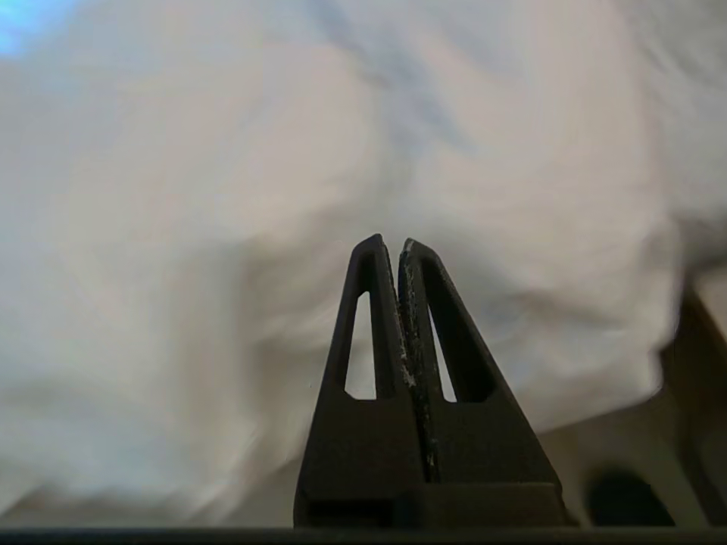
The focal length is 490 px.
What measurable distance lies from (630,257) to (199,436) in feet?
1.022

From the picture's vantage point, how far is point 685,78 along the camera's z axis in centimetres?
48.1

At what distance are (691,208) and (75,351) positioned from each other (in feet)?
1.808

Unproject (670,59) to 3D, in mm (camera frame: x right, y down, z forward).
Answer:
(301, -209, 481)

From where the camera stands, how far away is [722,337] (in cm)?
45.7

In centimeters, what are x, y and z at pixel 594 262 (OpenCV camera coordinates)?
(13.1, -0.6, 27.9)

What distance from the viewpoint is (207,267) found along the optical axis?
1.138 feet

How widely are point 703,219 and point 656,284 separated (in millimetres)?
202

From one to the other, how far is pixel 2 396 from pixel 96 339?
4.79 inches

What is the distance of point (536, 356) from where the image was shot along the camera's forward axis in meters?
0.305

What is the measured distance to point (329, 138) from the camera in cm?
38.1

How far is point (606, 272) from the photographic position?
28.2 cm

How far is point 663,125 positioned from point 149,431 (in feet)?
1.744

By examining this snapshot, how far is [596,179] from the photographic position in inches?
11.48

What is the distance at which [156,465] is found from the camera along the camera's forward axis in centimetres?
37.4

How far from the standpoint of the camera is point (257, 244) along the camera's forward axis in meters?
0.343

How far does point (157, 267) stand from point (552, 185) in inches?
10.65

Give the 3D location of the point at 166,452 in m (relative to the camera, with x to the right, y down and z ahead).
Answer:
(-0.144, 0.132, 0.360)
